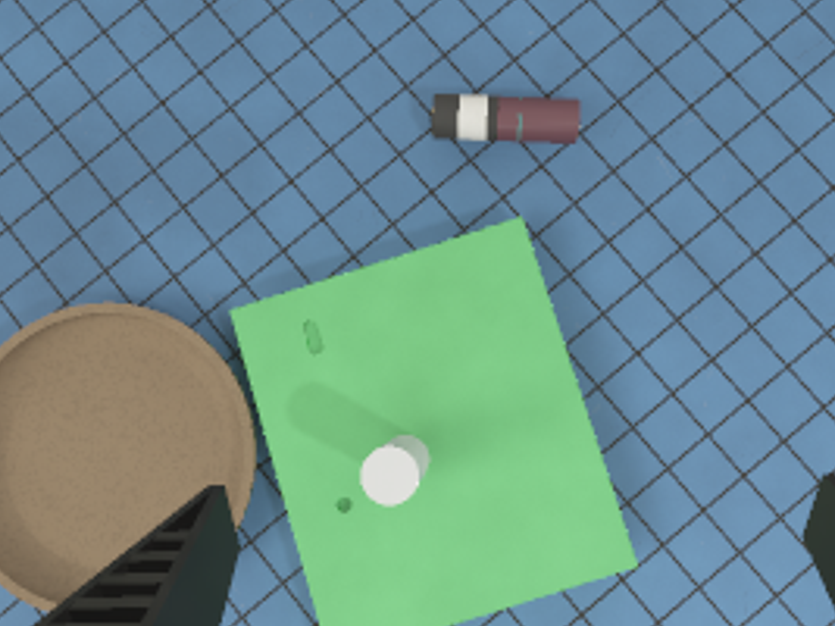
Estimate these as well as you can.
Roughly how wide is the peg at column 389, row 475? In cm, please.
Approximately 2 cm.
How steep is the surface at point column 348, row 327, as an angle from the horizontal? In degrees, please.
Approximately 0 degrees.
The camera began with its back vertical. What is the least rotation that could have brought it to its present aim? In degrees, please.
Approximately 82 degrees.
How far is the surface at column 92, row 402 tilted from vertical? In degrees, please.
Approximately 90 degrees.
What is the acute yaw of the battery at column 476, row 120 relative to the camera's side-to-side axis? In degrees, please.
Approximately 3 degrees.
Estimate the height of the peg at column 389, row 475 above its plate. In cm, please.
Approximately 6 cm.
